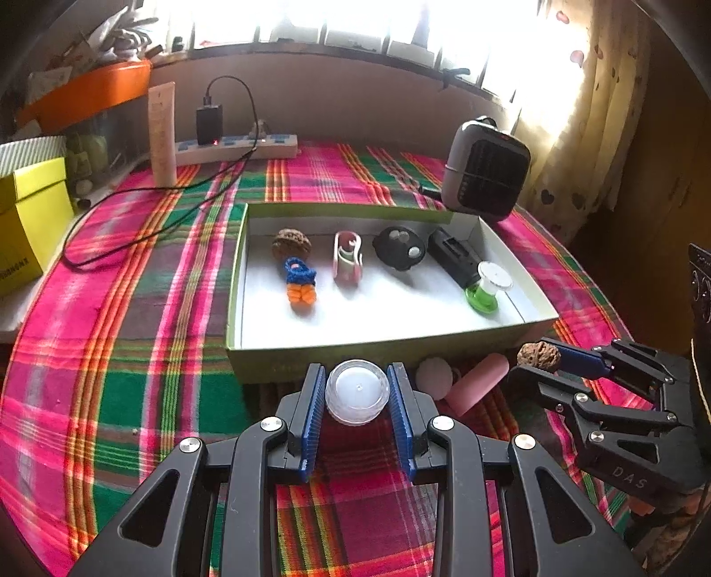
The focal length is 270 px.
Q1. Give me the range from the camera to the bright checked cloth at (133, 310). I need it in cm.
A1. 15.8 centimeters.

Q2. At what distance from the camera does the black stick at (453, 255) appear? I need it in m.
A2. 0.239 meters.

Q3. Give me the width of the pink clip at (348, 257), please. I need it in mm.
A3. 23 millimeters.

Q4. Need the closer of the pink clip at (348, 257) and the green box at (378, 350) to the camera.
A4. The green box.

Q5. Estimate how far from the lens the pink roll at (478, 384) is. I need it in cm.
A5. 14.6 centimeters.

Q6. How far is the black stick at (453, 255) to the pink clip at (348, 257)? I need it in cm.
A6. 9.8 centimeters.

